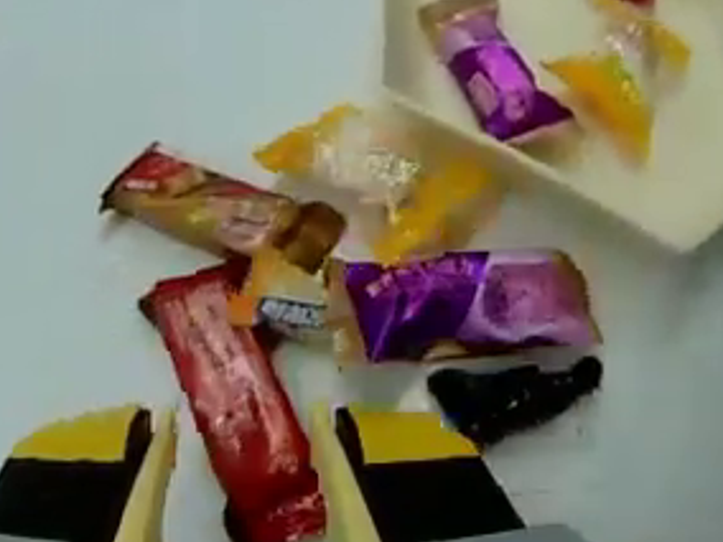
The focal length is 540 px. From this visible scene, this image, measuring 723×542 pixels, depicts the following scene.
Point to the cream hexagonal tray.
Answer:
(706, 204)

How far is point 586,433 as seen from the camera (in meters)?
0.155

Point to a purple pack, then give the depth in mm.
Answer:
(464, 304), 152 mm

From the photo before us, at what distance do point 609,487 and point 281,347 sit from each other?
11.6 cm

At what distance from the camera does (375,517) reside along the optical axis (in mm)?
74

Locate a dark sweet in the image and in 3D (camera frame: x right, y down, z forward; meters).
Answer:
(515, 400), at (0.046, 0.039, 0.152)

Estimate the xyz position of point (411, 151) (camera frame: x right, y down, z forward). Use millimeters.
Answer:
(17, -39, 174)

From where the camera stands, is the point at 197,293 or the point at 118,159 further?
the point at 118,159

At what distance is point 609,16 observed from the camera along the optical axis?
20.1cm

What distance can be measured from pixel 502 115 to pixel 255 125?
9.9 centimetres

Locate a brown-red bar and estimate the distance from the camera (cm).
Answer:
(197, 194), 18.0 cm

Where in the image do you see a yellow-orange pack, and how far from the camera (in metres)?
(372, 166), 0.173 metres

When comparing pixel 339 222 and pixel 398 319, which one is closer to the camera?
pixel 398 319

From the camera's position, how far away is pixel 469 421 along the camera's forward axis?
151 millimetres

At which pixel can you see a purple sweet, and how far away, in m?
[487,72], 0.192 m

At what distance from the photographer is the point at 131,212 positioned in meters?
0.181

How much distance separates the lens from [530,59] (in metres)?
0.218

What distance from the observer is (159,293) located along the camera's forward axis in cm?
16.2

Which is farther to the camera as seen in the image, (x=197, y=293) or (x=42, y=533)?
(x=197, y=293)

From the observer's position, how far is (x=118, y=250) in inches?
7.29

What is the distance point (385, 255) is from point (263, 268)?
39 millimetres

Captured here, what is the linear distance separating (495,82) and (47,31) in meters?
0.249

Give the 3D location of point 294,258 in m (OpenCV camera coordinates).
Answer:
(-0.021, -0.004, 0.171)
